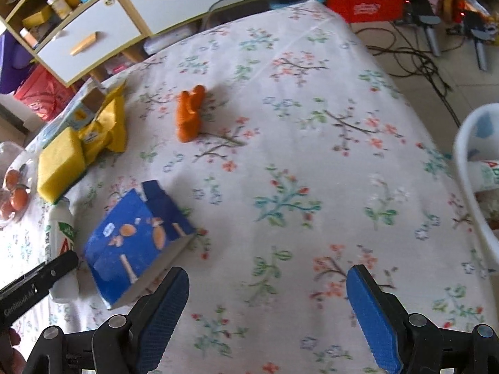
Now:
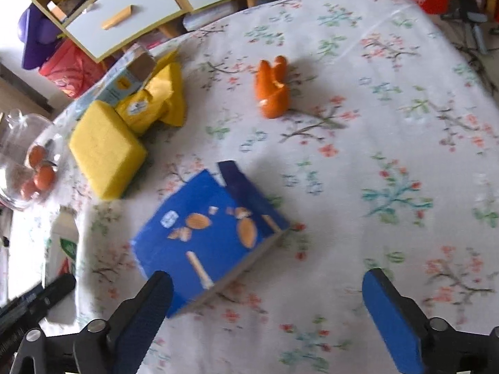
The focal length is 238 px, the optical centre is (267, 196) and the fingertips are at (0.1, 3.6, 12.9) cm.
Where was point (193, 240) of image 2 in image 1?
[124, 245]
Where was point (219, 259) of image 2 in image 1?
[141, 259]
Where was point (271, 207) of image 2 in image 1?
[183, 216]
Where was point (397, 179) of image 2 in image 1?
[286, 187]
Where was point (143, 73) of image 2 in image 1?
[96, 106]
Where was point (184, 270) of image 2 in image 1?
[118, 270]
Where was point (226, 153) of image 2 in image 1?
[154, 174]
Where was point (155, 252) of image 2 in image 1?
[100, 257]
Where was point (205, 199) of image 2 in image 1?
[133, 213]
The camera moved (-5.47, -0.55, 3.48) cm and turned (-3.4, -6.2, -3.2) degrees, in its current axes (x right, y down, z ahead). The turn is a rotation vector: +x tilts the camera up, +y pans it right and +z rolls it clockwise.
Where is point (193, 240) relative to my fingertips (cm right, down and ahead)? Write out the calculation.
Match in image 1: (124, 245)
Lens distortion: too large to triangulate
Estimated depth ≈ 14.6 cm
Right of the camera ≈ -4.8 cm
Down from the camera ≈ 2.8 cm
From the fingertips = (right, down, depth) - fingertips = (-4.8, 2.8, 14.6) - (0.1, 3.6, 12.9) = (-4.9, -0.8, 1.7) cm
Would the fingertips close on that exact spot? no
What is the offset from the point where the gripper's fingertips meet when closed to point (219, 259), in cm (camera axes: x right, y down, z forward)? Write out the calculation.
Match in image 1: (141, 259)
Lens distortion: too large to triangulate
Estimated depth ≈ 13.8 cm
Right of the camera = (x - centre x) · depth / focal length = (219 - 267) · 13.8 / 238 = -2.8 cm
Down from the camera = (y - centre y) · depth / focal length = (259 - 196) · 13.8 / 238 = 3.7 cm
From the fingertips = (right, down, depth) - fingertips = (-2.8, 3.7, 13.8) - (0.1, 3.6, 12.9) = (-2.9, 0.1, 0.9) cm
Would the fingertips close on that exact spot? maybe
